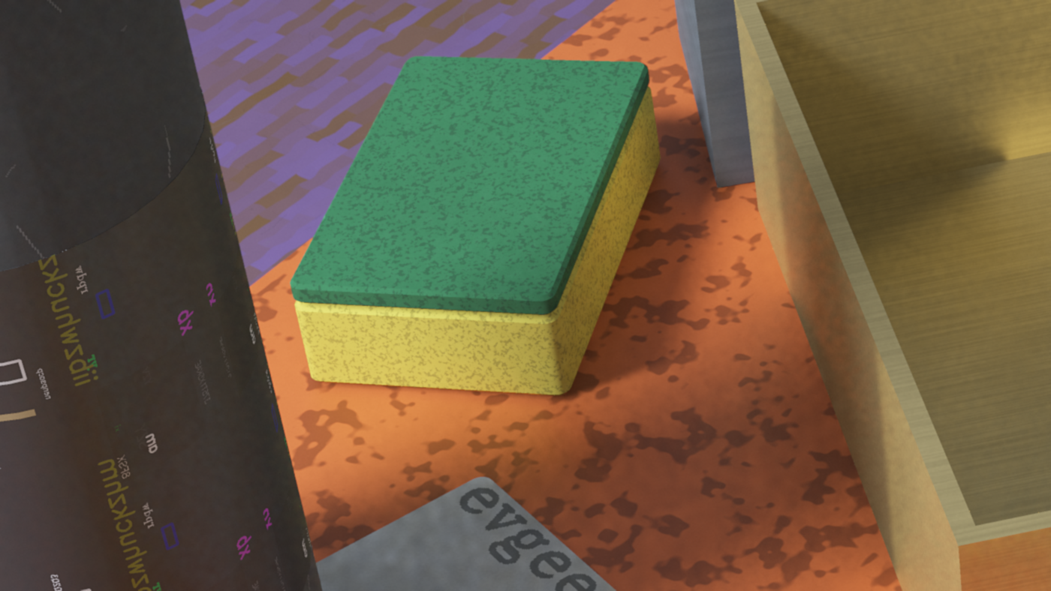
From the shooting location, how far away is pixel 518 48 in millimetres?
2209

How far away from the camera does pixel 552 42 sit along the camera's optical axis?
2.209m

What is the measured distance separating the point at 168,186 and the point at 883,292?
25.1cm

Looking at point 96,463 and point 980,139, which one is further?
point 980,139

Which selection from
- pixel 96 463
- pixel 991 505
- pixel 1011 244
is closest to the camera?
pixel 96 463

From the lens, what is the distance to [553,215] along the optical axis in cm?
76.1

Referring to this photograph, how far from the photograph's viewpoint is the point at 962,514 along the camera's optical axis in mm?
598

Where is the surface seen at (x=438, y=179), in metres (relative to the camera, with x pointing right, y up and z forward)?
(-0.023, 0.030, 0.782)

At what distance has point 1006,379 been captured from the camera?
2.397 feet

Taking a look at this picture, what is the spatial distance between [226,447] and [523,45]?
161.9 cm

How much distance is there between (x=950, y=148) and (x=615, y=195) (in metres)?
0.092

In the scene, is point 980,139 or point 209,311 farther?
point 980,139

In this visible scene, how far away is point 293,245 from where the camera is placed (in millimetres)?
2046

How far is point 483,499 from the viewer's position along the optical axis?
0.725m

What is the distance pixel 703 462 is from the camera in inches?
28.59

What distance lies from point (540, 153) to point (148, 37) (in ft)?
0.783

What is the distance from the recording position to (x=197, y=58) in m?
2.262

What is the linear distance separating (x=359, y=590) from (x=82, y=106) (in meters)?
0.193

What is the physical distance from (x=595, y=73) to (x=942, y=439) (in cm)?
15.7

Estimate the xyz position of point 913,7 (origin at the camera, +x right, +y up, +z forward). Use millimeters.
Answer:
(100, 74, 772)

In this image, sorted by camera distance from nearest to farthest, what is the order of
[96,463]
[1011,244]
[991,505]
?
1. [96,463]
2. [991,505]
3. [1011,244]

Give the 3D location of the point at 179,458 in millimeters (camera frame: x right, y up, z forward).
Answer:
(-69, -32, 597)

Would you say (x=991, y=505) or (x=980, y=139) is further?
(x=980, y=139)
